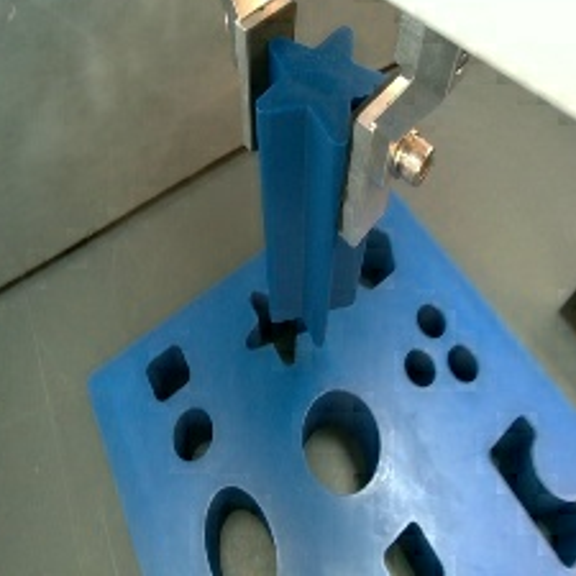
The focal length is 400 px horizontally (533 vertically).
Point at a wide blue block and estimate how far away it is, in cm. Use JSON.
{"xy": [469, 451], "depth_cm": 21.9}
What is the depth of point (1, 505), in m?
0.255
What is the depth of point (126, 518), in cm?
20.7
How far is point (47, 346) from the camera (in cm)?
30.5
